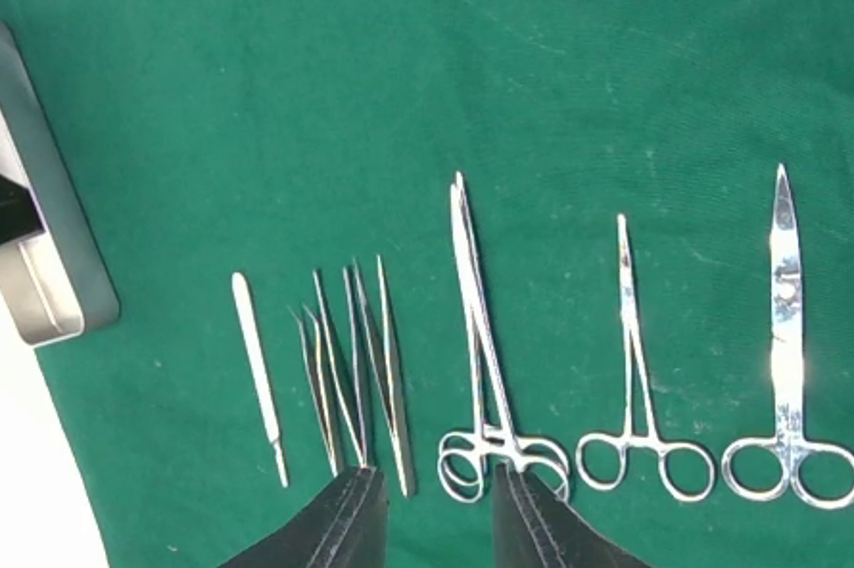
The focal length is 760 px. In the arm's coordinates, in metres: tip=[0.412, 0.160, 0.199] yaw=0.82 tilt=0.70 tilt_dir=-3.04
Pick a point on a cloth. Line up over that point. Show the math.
Cloth: pixel (271, 91)
Where the gripper would land: (690, 258)
Gap right in the picture ≈ -0.214 m
Gap up in the picture ≈ 0.053 m
Picture right, in the arm's axes = (cos(yaw), sin(yaw)) = (cos(0.82), sin(0.82)) = (0.682, 0.731)
Picture up, in the arm's axes = (-sin(yaw), cos(yaw)) = (-0.731, 0.682)
Move = gap right · picture right + gap up · picture up = -0.214 · (0.682, 0.731) + 0.053 · (-0.731, 0.682) = (-0.185, -0.120) m
New position = tip + move = (0.412, 0.160) + (-0.185, -0.120) = (0.227, 0.040) m
Length of the move = √((-0.185)² + (-0.120)²) = 0.221 m
Lined up before the move (within 0.02 m)? 0.221 ≥ 0.02, so no
